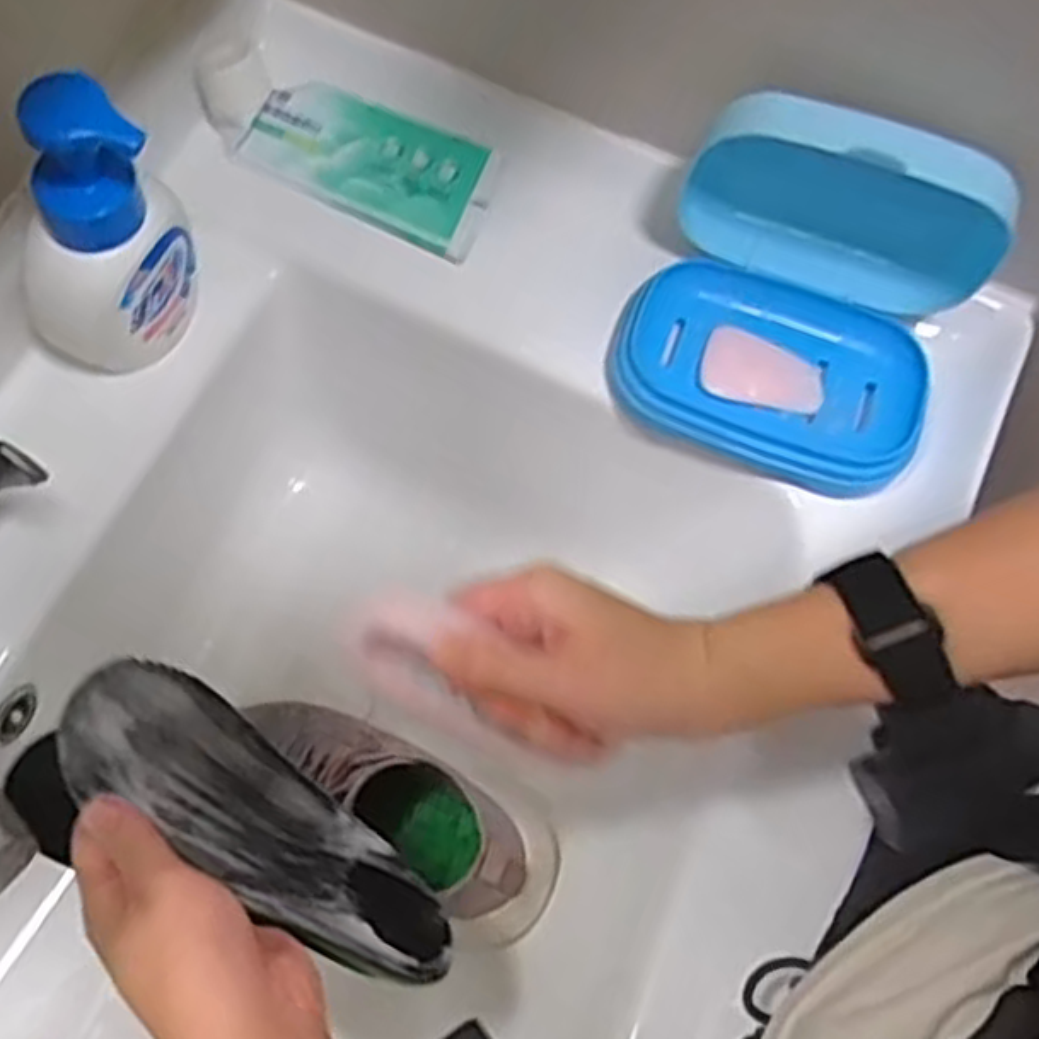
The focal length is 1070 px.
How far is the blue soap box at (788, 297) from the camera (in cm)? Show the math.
Edge pixels: (891, 121), (733, 463)
Actual size ≈ 17.6 cm
Size in pixels = sqrt((891 - 733)^2 + (463 - 121)^2) = 377 px
Depth = focal length * actual size / size in pixels = 1070 * 17.6 / 377 = 50.0 cm
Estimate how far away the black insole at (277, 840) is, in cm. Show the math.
Edge pixels: (68, 700), (451, 944)
Actual size ≈ 17.8 cm
Size in pixels = sqrt((451 - 68)^2 + (944 - 700)^2) = 454 px
Depth = focal length * actual size / size in pixels = 1070 * 17.8 / 454 = 42.0 cm
